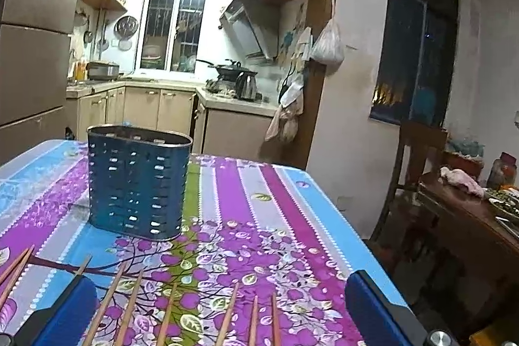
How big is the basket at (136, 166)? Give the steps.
True size: about 16.0 cm
Edge pixels: (126, 234), (140, 128)
Size in pixels = sqrt((140 - 126)^2 + (234 - 128)^2) = 107 px
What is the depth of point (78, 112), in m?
1.70
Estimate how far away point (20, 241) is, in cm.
35.4
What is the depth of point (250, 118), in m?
1.82
